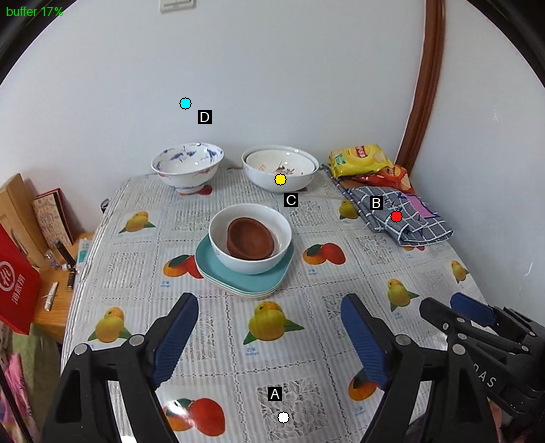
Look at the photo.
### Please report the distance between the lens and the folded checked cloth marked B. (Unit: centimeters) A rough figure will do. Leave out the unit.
41

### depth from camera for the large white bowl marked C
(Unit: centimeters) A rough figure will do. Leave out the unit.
47

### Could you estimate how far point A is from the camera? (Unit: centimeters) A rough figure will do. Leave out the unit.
18

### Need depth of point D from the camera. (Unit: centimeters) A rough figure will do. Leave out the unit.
48

